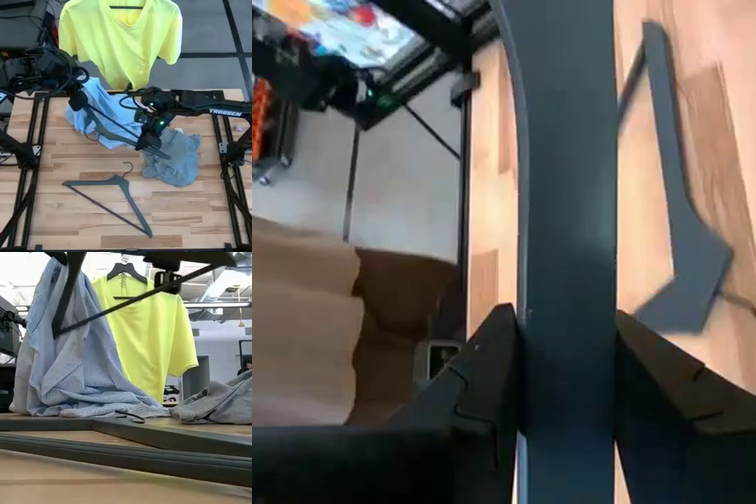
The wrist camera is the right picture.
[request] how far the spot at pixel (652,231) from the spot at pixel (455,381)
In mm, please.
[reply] About 353 mm, straight-line.
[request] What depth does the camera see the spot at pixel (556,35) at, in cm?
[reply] 8.5 cm from the camera.
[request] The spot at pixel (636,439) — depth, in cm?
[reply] I'd estimate 7.9 cm.
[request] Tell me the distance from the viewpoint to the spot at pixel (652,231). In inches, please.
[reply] The camera is 15.4 in from the spot at pixel (652,231).
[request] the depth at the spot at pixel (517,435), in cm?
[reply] Maybe 8.9 cm.
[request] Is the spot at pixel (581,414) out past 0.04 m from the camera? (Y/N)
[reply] Y
